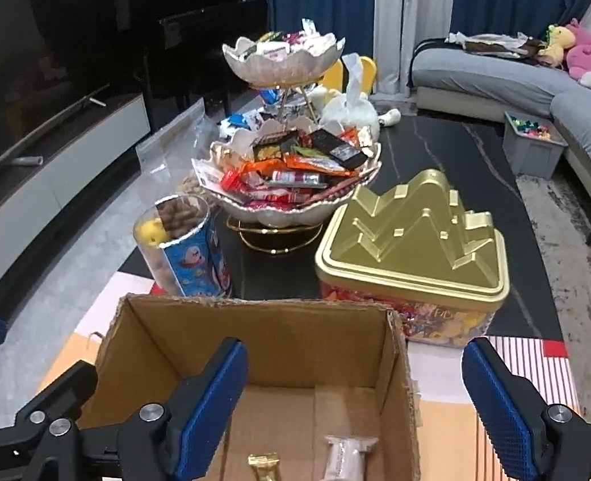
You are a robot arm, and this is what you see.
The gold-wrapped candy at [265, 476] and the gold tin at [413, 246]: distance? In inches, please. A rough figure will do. 10 in.
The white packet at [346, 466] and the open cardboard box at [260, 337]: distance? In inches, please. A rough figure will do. 6 in.
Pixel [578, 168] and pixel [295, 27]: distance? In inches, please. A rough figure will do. 81 in.
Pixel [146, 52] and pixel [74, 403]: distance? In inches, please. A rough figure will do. 69 in.
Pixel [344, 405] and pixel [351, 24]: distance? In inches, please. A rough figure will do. 96 in.
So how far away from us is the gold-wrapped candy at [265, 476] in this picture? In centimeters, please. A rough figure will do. 28 cm.
